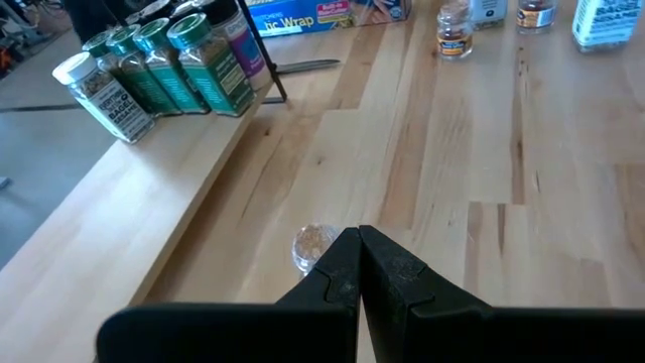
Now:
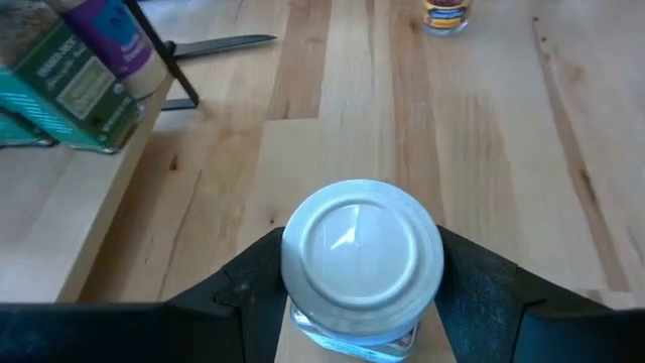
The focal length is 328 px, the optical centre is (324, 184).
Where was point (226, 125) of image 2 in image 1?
[300, 112]
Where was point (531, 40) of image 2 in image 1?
[513, 63]
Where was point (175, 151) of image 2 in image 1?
[268, 125]
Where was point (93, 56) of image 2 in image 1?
[237, 64]
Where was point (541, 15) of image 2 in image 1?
[526, 46]
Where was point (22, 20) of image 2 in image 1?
[214, 45]
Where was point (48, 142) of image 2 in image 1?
[205, 111]
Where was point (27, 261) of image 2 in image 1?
[192, 164]
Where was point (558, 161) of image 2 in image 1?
[505, 135]
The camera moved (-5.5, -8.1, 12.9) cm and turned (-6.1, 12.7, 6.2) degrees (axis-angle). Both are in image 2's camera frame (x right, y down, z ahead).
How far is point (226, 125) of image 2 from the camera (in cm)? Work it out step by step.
In image 1: (300, 112)
Lens distortion: small
Corrected for the turn = (300, 112) rotated by (6.1, -12.7, -6.2) degrees = (212, 77)
Disparity in y = 77 - 125 = -48 px
Pixels from centre = 77 - 184 = -107 px
Depth = (focal length * move down - pixels from centre * move ahead) / disparity = (328 * (-8.1) - (-107) * 12.9) / (-48) = (-2656.8 - (-1380.3)) / (-48) = -1276.5 / (-48) = 26.6 cm
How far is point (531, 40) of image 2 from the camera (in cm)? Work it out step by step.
In image 1: (513, 63)
Lens distortion: small
Corrected for the turn = (513, 63) rotated by (6.1, -12.7, -6.2) degrees = (417, 20)
Disparity in x = 417 - 531 = -114 px
Pixels from centre = 417 - 324 = 93 px
Depth = (focal length * move right - pixels from centre * move ahead) / disparity = (328 * (-5.5) - 93 * 12.9) / (-114) = (-1804 - 1199.7) / (-114) = -3003.7 / (-114) = 26.3 cm
